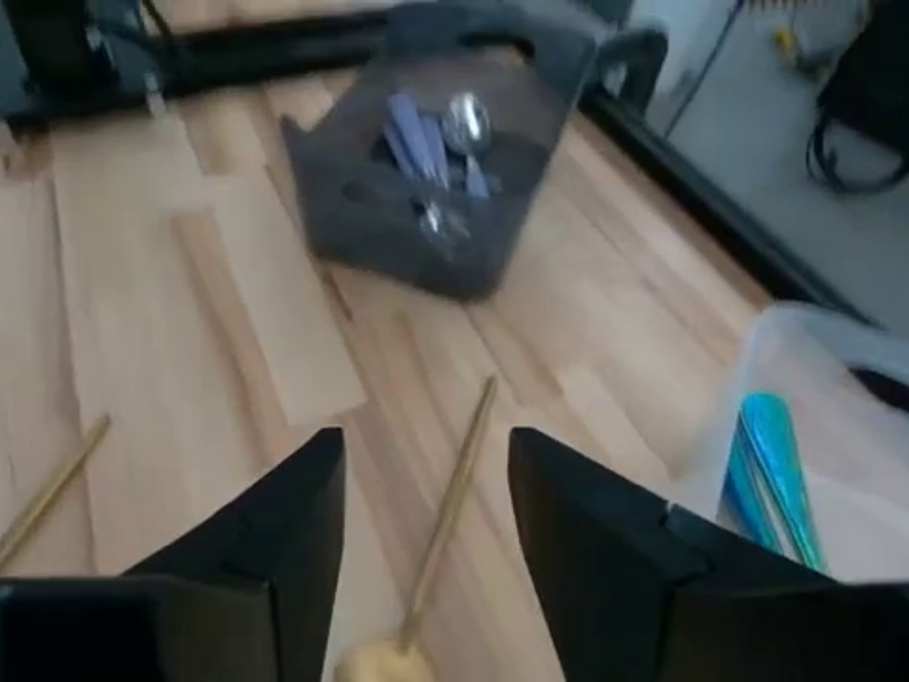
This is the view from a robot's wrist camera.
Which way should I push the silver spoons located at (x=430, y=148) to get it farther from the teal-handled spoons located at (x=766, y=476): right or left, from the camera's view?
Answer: Left.
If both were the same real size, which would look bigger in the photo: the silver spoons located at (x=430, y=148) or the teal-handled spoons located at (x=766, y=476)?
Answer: The teal-handled spoons.
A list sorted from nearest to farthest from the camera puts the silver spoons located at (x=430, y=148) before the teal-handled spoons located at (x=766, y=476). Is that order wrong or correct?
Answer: Wrong.
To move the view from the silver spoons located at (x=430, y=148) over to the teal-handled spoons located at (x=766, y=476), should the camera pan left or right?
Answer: Right.
